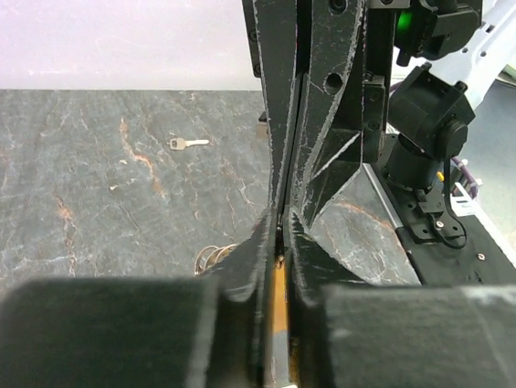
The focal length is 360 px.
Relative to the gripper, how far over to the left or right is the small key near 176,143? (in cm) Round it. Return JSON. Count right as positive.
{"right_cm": -15}
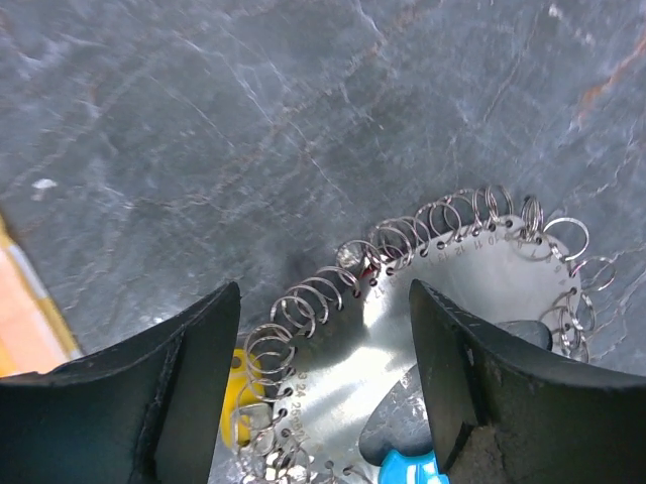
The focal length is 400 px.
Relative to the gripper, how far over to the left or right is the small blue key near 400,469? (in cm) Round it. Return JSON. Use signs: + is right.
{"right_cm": 4}
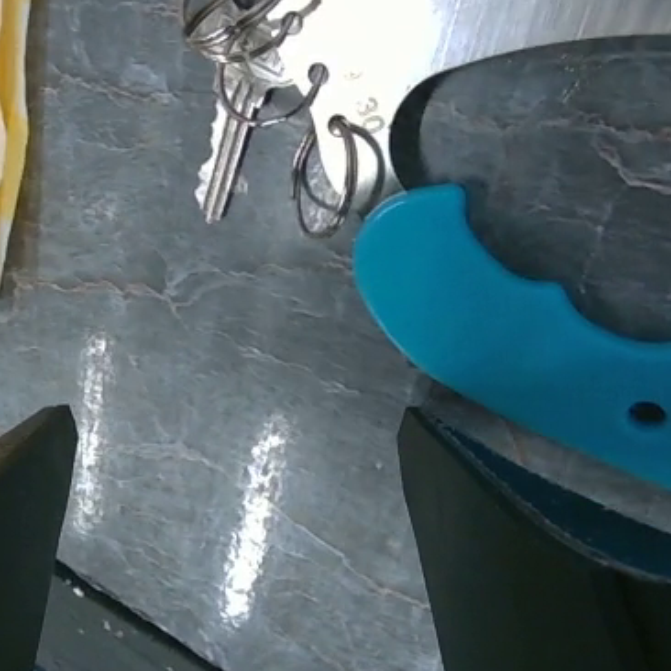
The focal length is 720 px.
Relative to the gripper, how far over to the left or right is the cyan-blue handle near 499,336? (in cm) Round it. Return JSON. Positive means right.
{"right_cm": 5}
